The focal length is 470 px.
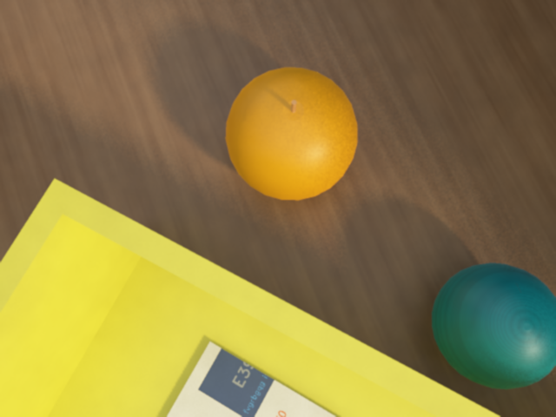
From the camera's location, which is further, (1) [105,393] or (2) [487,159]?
(2) [487,159]

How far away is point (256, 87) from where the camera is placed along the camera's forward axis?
25.6 centimetres

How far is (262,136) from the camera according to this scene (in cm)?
24.7

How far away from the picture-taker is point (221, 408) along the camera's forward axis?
0.905ft

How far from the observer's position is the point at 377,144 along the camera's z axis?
1.037ft

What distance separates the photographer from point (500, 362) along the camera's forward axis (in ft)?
0.757

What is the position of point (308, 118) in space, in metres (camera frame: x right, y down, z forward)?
(0.016, -0.046, 0.245)

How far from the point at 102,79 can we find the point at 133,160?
0.207 ft

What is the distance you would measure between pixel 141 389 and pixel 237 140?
0.158 metres

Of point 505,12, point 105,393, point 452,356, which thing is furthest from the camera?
point 505,12

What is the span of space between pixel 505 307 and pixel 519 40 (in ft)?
0.663

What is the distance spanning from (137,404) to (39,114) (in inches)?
7.86

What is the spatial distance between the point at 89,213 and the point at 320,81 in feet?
0.455

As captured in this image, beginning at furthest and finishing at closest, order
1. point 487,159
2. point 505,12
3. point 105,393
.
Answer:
point 505,12 → point 487,159 → point 105,393

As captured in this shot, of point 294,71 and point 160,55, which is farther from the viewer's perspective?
point 160,55

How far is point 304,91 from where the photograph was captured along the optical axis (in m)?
0.249

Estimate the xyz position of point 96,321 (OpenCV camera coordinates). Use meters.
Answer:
(-0.106, 0.066, 0.279)

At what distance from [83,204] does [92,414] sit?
15.8 cm

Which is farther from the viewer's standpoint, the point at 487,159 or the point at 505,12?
the point at 505,12

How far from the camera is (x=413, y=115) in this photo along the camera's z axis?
32.0 centimetres

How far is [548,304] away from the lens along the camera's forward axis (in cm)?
23.5

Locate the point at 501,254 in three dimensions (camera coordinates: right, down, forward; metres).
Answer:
(0.142, 0.029, 0.301)

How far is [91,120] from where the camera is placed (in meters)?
0.320
